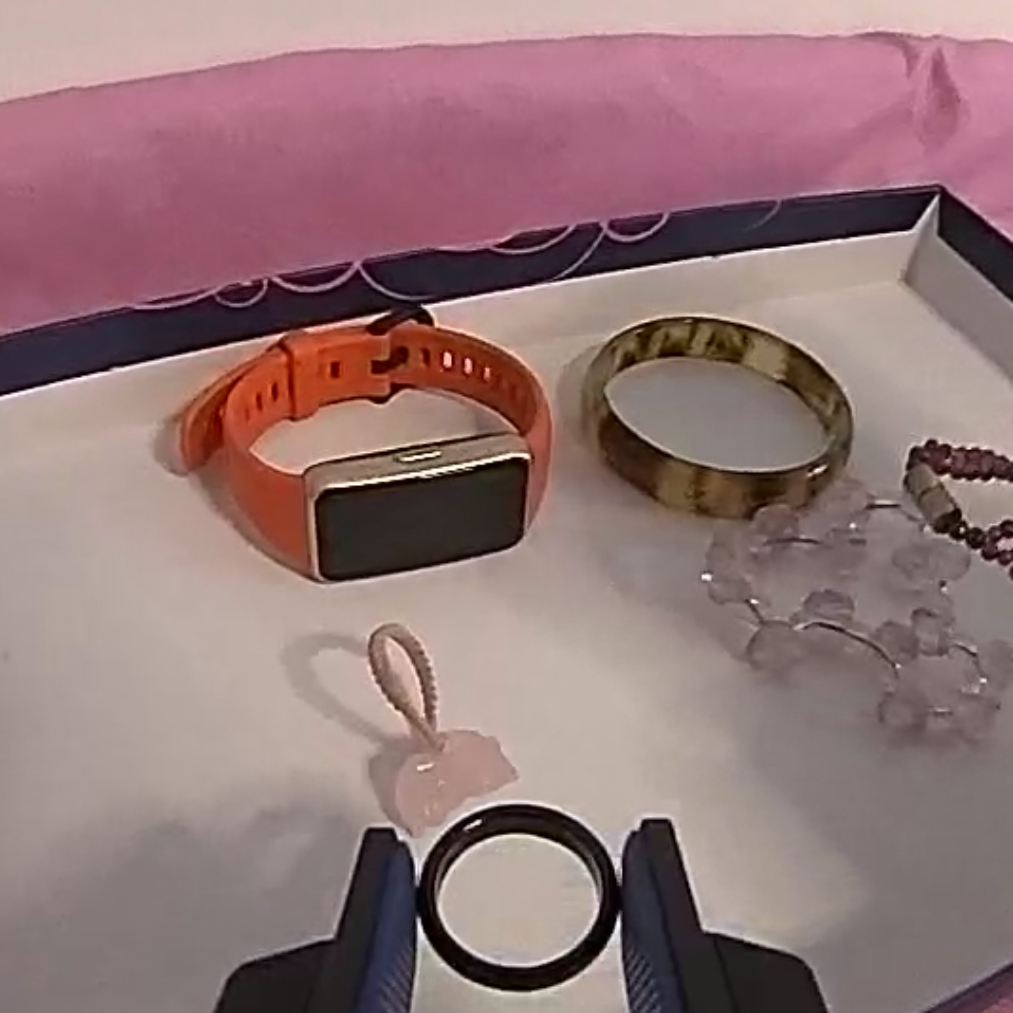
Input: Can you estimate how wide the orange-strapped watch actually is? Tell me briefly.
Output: I'd put it at 67 millimeters.
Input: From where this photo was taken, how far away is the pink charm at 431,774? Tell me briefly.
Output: I'd say 190 millimeters.
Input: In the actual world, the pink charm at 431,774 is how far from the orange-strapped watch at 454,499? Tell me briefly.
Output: About 53 millimeters, straight-line.
